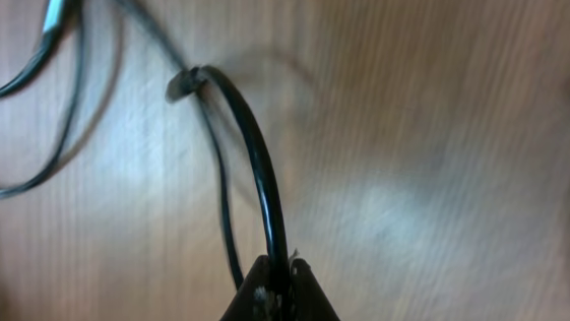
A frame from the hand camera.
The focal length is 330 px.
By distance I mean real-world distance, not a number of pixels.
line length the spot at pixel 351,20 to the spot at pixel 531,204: 12 cm
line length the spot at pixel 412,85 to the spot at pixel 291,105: 6 cm
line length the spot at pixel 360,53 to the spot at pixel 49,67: 17 cm
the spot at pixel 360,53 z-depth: 15 cm
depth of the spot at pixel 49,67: 18 cm
